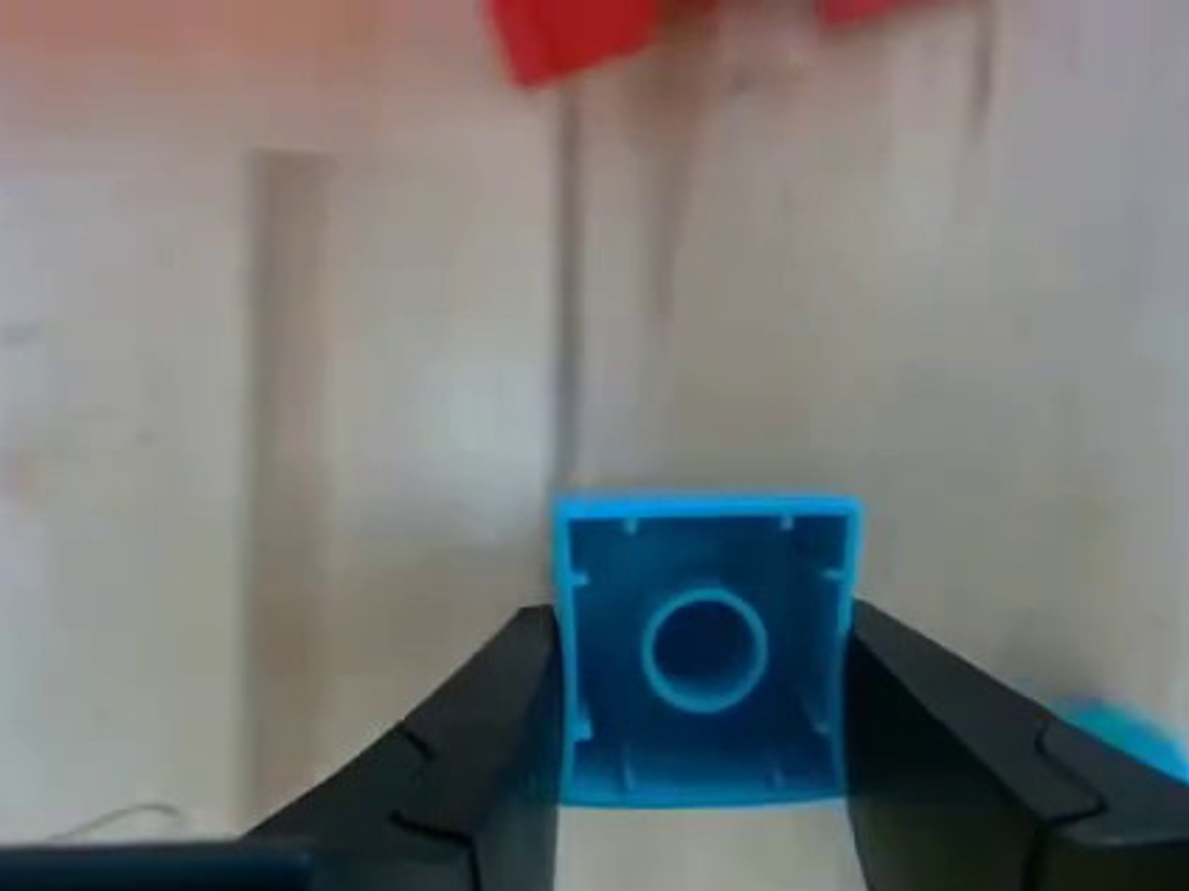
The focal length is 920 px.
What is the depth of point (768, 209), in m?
0.12
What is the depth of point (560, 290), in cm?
12.6
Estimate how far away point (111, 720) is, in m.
0.13
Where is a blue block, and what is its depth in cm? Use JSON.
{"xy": [701, 577], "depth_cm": 9.7}
